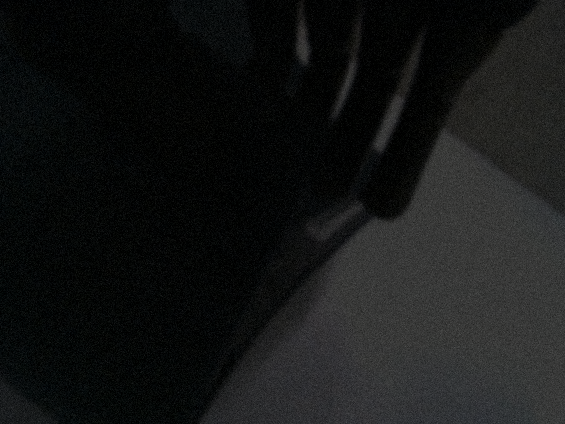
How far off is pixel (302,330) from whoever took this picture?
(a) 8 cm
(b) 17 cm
(b)
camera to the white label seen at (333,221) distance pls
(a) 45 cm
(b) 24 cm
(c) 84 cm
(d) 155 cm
(b)
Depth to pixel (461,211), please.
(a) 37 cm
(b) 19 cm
(a)
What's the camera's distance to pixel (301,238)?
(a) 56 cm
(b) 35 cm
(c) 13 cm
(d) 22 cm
(d)
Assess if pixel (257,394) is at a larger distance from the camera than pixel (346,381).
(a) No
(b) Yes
(a)
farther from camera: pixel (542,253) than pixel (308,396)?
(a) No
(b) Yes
(b)
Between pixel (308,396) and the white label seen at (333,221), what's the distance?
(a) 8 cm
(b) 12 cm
(b)
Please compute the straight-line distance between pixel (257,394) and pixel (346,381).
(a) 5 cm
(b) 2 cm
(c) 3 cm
(a)
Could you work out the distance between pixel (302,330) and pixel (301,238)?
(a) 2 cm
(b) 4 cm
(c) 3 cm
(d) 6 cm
(d)
